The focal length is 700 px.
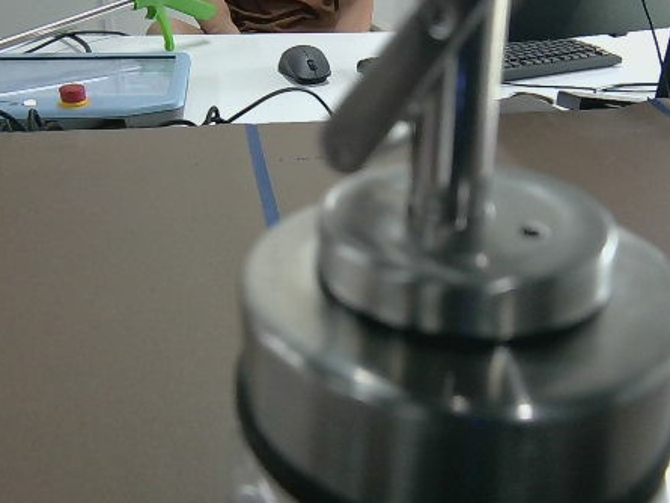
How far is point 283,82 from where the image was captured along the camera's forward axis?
1.03m

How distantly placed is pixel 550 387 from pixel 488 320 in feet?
0.06

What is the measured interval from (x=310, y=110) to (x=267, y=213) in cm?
50.0

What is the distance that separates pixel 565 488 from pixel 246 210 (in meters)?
0.35

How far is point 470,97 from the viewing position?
0.16 meters

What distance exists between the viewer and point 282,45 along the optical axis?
1189mm

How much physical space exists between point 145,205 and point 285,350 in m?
0.34

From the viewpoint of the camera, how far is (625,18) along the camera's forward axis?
810 millimetres

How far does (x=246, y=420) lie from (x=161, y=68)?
0.87 metres

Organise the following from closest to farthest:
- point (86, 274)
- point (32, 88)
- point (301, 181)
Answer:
point (86, 274)
point (301, 181)
point (32, 88)

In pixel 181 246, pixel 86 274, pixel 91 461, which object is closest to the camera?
pixel 91 461

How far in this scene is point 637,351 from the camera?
153 millimetres

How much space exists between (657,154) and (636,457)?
0.50m

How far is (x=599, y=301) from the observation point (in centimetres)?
16.0

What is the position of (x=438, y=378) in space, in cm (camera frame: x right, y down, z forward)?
(2.2, 2.6, 14.5)

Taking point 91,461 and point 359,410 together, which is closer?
point 359,410

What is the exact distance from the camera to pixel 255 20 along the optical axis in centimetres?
165.2

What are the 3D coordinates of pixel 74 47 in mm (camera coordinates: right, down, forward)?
(-400, -314, 1066)

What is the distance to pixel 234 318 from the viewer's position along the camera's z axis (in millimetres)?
375

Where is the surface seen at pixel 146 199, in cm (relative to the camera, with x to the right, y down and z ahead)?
(-13.0, -3.6, 48.3)

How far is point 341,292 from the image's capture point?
0.16 m

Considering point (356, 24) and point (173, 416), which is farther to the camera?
point (356, 24)

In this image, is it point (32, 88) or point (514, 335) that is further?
point (32, 88)
